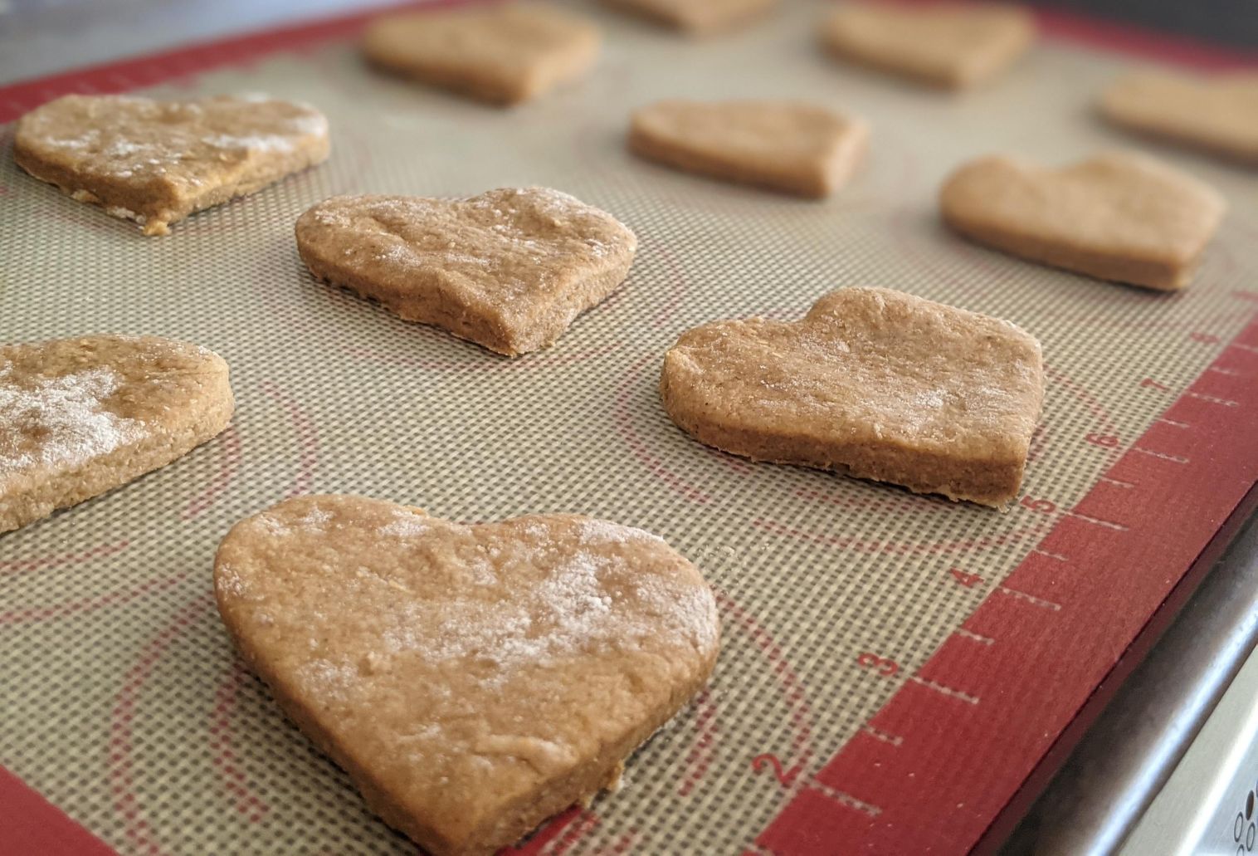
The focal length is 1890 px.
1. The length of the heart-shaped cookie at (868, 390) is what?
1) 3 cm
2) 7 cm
2) 7 cm
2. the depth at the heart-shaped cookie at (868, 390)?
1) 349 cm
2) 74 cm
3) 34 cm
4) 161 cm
3) 34 cm
